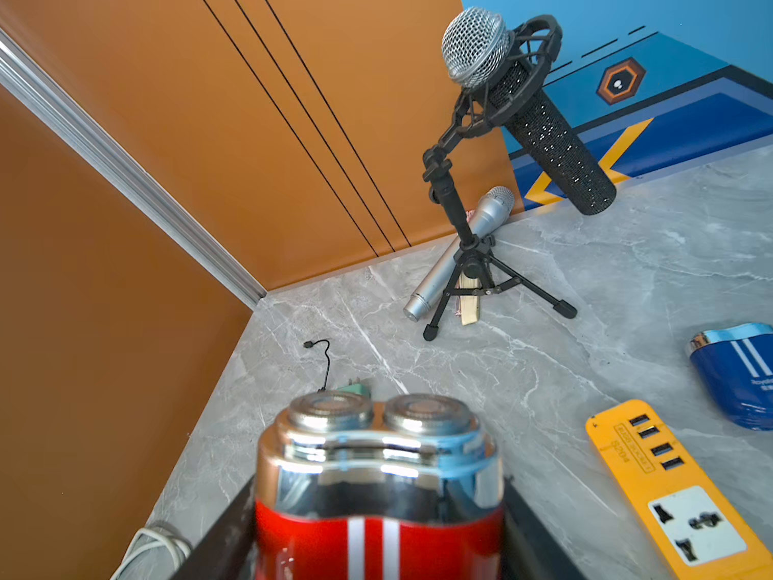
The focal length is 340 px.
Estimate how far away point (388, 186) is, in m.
0.57
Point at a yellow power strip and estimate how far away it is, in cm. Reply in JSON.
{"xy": [727, 570], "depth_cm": 19.5}
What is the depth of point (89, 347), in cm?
55.2
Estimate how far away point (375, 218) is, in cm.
61.9
